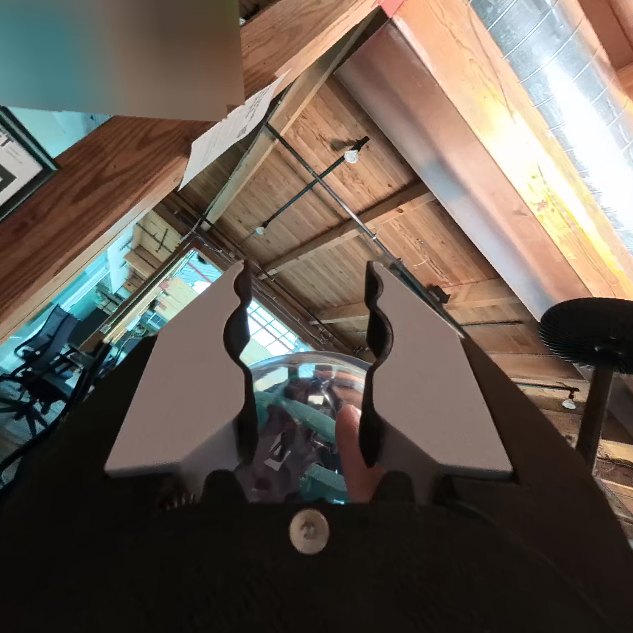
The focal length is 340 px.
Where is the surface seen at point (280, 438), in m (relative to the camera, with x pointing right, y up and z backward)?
(-0.020, -0.066, -0.191)

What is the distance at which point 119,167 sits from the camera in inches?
30.12

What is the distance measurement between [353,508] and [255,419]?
0.03 metres

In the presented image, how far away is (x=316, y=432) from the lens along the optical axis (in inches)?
7.52

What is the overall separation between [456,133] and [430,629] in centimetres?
220.3

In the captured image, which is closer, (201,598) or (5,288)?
(201,598)

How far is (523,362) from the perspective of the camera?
4124mm

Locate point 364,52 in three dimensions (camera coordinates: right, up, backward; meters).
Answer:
(0.213, 1.194, -1.470)

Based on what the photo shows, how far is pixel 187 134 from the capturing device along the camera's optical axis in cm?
84.8

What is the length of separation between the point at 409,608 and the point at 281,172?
4.14m

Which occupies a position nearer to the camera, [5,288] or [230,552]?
[230,552]

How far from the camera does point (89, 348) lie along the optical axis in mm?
4696

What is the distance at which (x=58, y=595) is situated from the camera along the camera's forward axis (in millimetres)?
45

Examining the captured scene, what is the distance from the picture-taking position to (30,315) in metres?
0.77

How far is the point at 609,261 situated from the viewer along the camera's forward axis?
6.653ft

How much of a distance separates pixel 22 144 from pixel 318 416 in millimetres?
696

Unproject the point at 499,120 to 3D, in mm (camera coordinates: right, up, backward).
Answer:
(931, 1006, -1706)

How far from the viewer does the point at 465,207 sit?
83.61 inches

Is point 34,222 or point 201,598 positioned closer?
point 201,598

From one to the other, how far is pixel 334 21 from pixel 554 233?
5.720 feet

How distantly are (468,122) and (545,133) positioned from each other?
1.197ft
